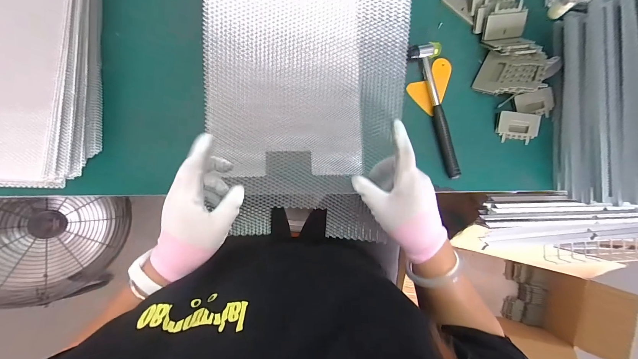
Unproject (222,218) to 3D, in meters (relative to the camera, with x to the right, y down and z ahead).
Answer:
(-0.116, 0.047, 0.332)

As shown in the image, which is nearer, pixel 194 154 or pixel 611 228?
pixel 194 154

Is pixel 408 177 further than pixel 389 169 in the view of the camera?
No

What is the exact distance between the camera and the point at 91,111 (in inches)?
15.76

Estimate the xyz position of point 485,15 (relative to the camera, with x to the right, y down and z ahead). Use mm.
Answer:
(301, -297, 501)

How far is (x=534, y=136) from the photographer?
0.530m

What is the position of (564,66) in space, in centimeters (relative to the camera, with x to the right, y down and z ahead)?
(47.1, -21.8, 53.1)

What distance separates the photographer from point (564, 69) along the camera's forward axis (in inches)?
20.90

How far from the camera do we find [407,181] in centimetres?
33.5

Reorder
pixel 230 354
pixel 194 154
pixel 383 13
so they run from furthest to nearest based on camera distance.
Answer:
pixel 383 13 → pixel 194 154 → pixel 230 354

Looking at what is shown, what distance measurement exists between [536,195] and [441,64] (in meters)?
0.354

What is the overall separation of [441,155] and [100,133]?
555 mm

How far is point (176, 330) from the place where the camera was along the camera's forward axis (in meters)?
0.251

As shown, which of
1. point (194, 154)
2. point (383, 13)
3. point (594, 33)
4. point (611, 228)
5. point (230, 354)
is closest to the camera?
point (230, 354)

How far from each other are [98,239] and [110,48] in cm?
72.5

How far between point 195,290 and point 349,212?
0.690 feet

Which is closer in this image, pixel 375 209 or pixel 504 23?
pixel 375 209

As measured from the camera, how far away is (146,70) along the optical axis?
0.460m

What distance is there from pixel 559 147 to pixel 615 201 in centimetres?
12.6

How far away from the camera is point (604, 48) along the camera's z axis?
468 mm

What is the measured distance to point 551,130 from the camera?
0.536m

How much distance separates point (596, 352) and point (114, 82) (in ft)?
5.621

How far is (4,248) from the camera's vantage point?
2.363ft
